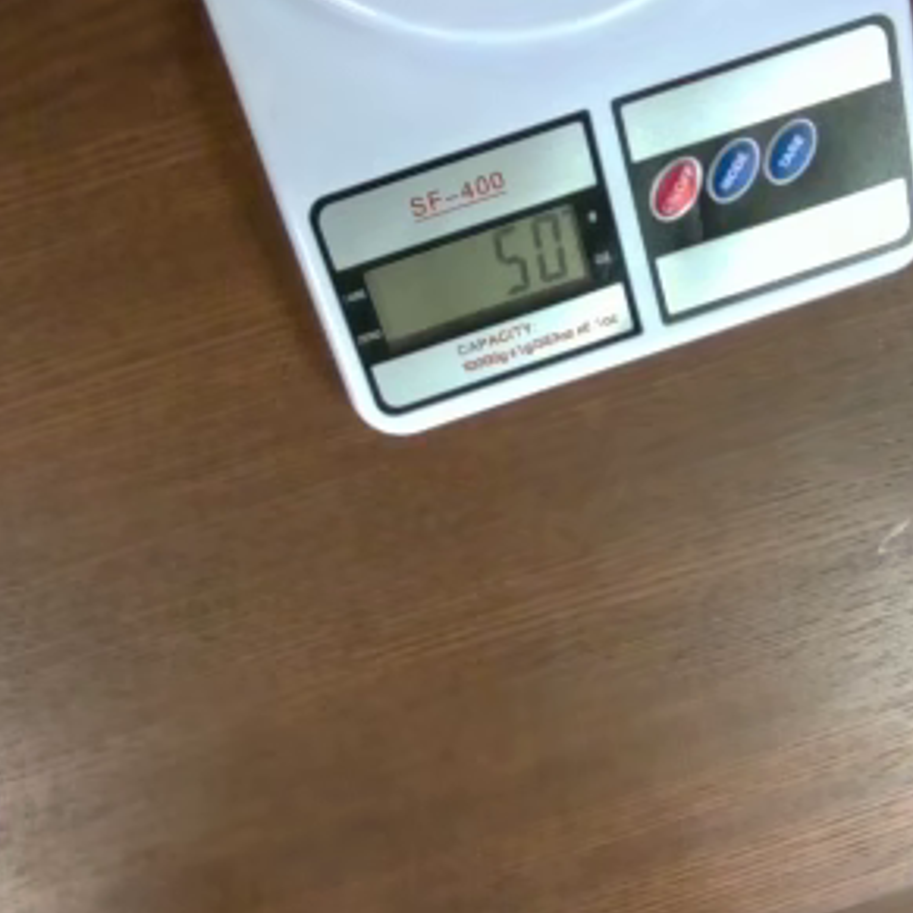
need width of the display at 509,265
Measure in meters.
0.019 m
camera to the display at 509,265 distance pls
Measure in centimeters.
24.4 cm
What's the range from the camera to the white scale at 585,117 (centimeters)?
23.4 cm
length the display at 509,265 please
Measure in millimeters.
52 mm
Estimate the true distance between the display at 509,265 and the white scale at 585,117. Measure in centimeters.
3.8 cm
